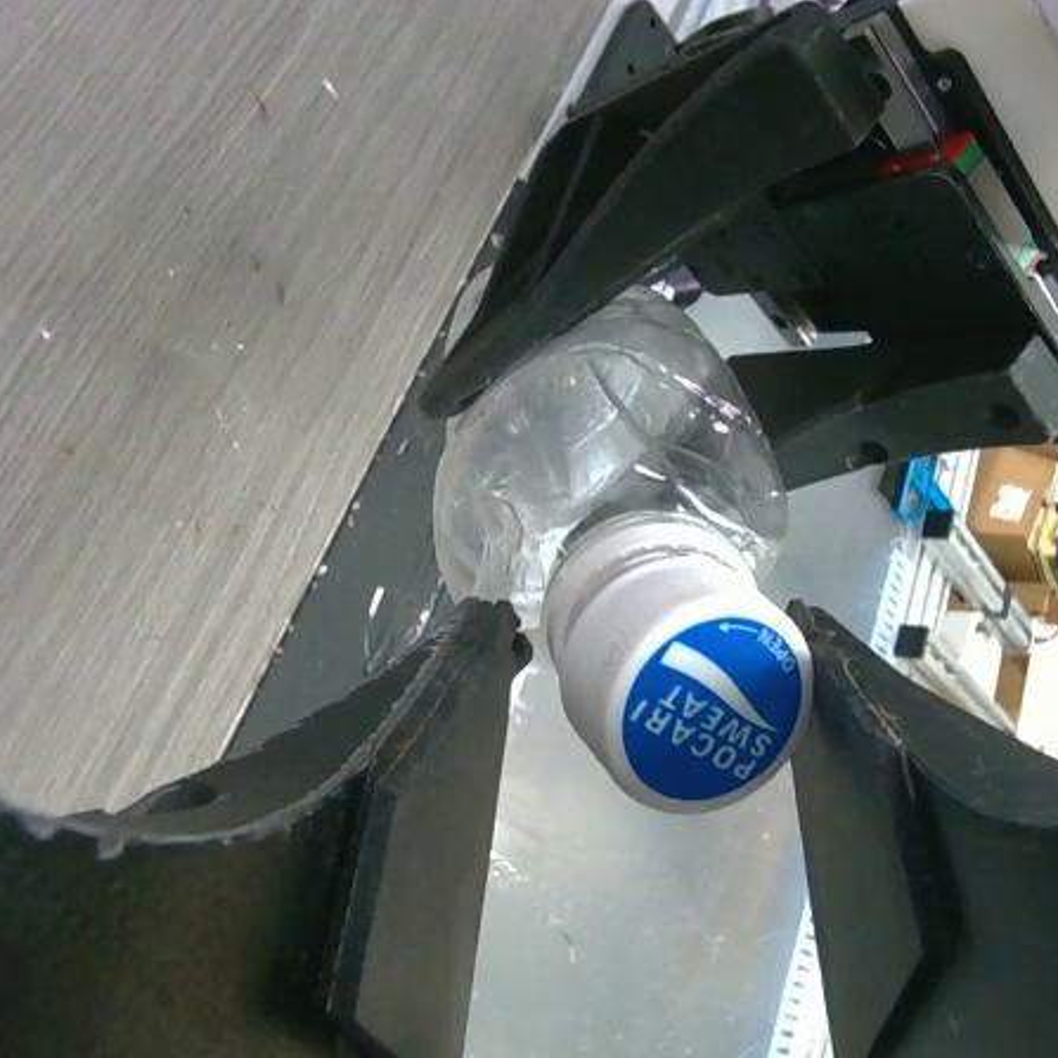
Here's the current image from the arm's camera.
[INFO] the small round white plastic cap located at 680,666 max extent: 4.2 cm
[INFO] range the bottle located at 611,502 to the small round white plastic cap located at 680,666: 4.8 cm
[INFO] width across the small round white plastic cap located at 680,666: 2.9 cm
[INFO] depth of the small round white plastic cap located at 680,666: 11.1 cm
